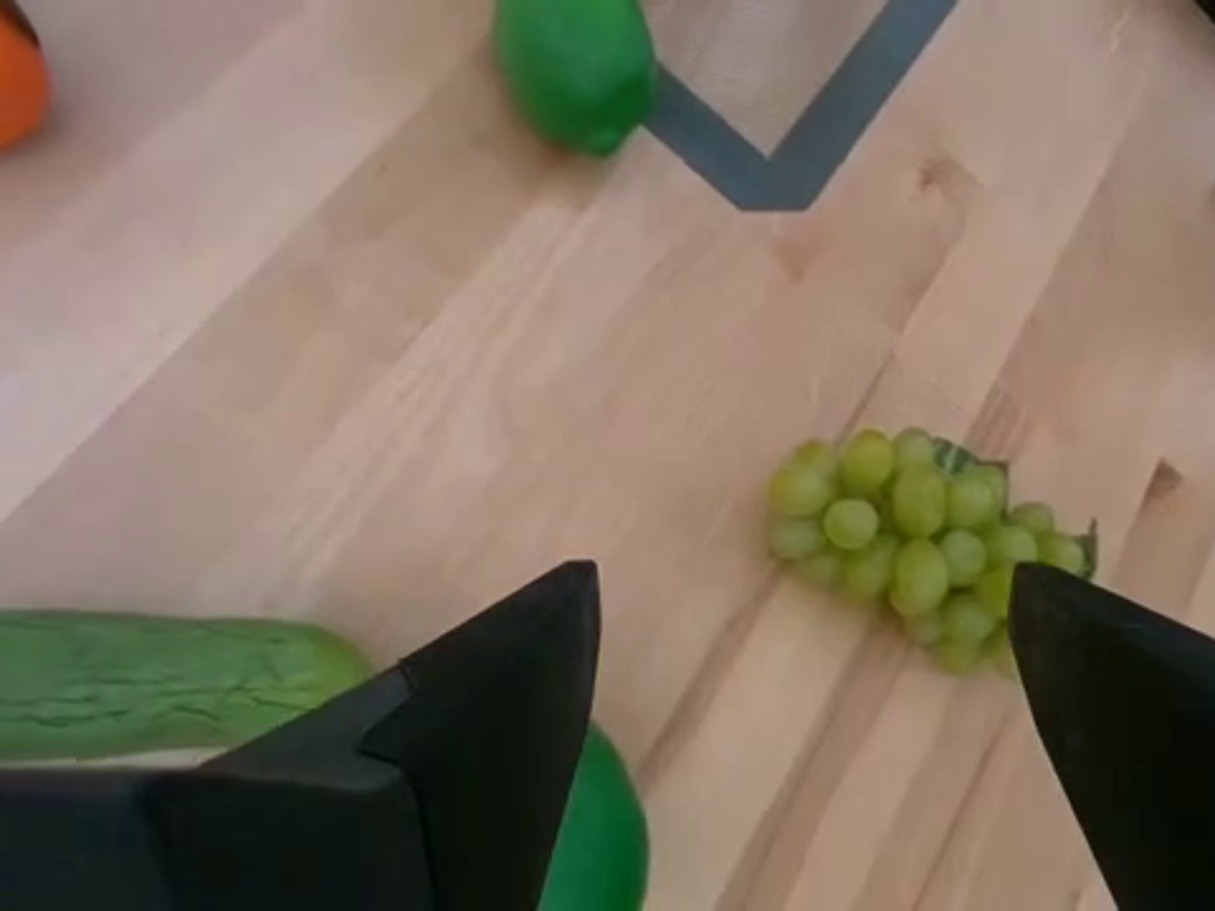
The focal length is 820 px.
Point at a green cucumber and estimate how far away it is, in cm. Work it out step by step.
Position in the image: (46, 684)
Edges: (139, 615), (144, 749)
Apparent size = √((144 - 139)² + (749 - 615)²) = 134 px
Actual size ≈ 3.2 cm
Distance from the camera = focal length × actual size / apparent size = 820 × 3.2 / 134 = 19.6 cm
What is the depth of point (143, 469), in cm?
22.6
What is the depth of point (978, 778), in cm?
31.4
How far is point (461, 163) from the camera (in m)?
0.275
